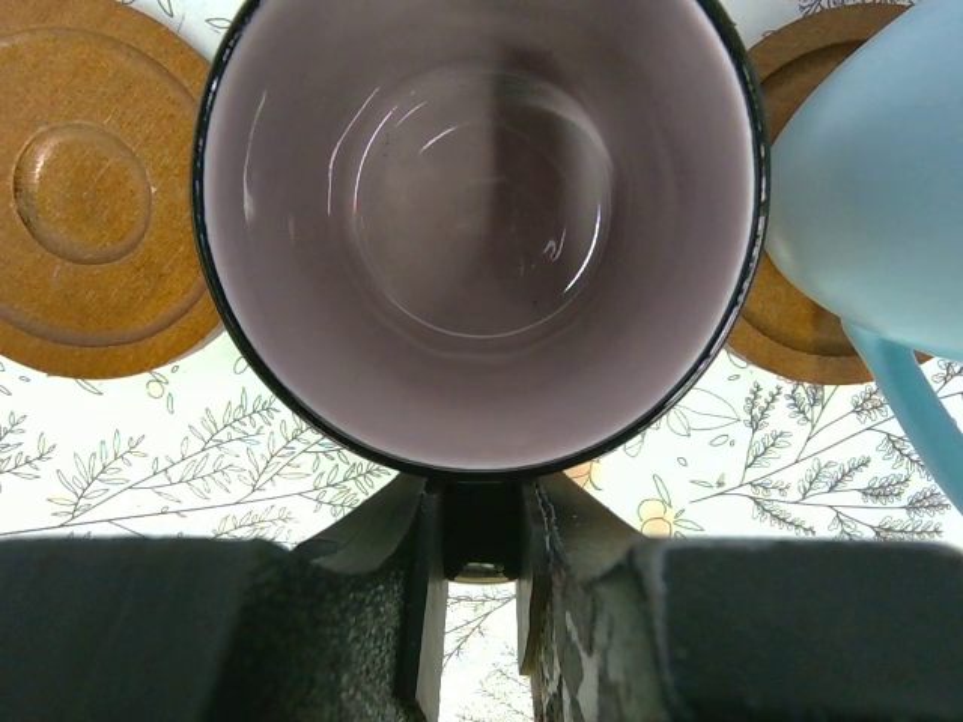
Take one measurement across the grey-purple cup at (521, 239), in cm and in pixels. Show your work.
True span ≈ 8.6 cm
Endpoints: (196, 239), (762, 239)
Span in the image = 762 − 196 = 566 px
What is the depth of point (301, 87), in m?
0.099
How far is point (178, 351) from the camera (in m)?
0.177
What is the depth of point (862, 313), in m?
0.141
